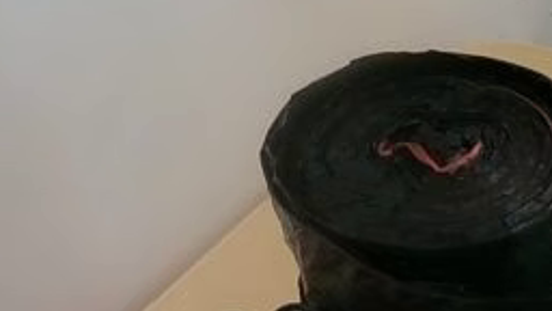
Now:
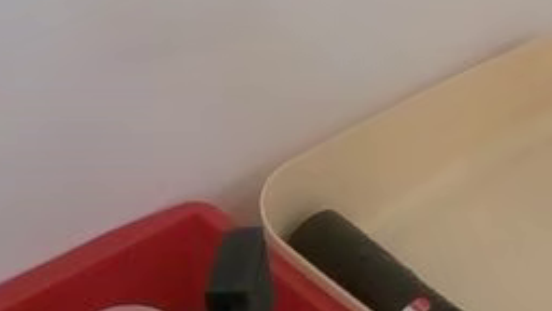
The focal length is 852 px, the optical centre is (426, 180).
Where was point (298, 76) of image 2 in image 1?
[134, 202]
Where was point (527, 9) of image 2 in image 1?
[413, 30]
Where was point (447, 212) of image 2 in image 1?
hidden
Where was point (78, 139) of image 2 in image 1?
out of view
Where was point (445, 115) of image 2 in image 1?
hidden
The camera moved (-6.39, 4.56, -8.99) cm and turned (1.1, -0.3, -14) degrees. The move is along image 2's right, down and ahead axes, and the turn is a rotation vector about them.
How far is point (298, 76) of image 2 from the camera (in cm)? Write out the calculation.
Match in image 1: (134, 202)
Lens distortion: small
Without the rotation = (134, 202) rotated by (-1.1, 0.3, 14) degrees = (140, 148)
Disparity in x = 140 - 298 = -158 px
Pixels from centre = 140 - 426 = -286 px
Depth = (focal length × move right - pixels from centre × move ahead) / disparity = (852 × (-6.39) - (-286) × (-8.99)) / (-158) = (-5444.28 - 2571.14) / (-158) = -8015.42 / (-158) = 50.7 cm
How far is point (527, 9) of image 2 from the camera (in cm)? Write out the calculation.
Match in image 1: (413, 30)
Lens distortion: small
Without the rotation = (413, 30) rotated by (-1.1, 0.3, 14) degrees = (452, 48)
Disparity in x = 452 - 527 = -75 px
Pixels from centre = 452 - 426 = 26 px
Depth = (focal length × move right - pixels from centre × move ahead) / disparity = (852 × (-6.39) - 26 × (-8.99)) / (-75) = (-5444.28 - (-233.74)) / (-75) = -5210.54 / (-75) = 69.5 cm
